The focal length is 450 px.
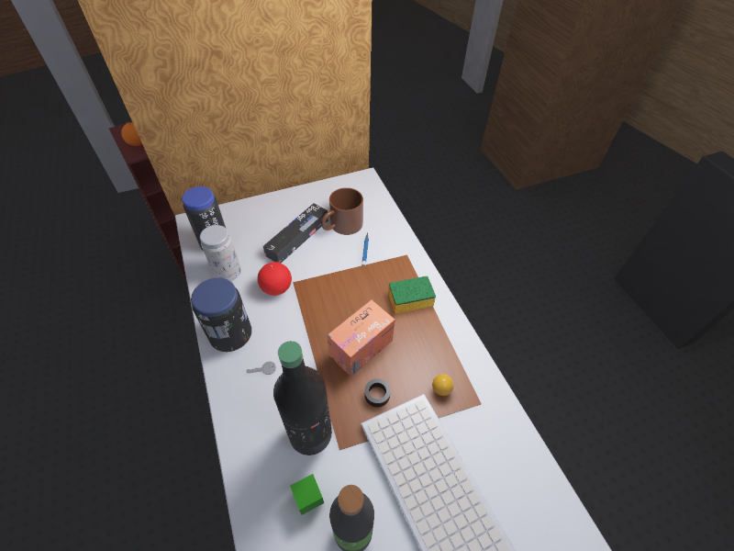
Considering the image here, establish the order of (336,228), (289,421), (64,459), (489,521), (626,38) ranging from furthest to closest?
1. (626,38)
2. (64,459)
3. (336,228)
4. (489,521)
5. (289,421)

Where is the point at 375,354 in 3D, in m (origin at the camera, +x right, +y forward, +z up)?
(0.017, 0.888, -0.155)

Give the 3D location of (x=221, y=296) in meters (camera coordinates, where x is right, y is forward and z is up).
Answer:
(-0.262, 0.809, -0.037)

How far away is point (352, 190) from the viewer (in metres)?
1.084

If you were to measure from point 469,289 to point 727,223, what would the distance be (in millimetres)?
964

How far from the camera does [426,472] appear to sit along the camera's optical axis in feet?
2.445

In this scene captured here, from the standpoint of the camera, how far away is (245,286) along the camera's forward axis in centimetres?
99.9

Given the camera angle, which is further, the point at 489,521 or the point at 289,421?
the point at 489,521

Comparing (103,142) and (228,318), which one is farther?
(103,142)

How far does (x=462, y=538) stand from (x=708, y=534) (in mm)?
1325

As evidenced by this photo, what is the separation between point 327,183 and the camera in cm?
121.6

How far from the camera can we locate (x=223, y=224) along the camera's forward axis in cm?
102.4

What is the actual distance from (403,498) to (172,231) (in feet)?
5.086

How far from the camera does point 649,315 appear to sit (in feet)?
6.502

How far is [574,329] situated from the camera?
1.948m

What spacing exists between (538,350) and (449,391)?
47.61 inches

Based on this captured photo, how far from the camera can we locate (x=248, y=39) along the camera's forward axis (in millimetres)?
946

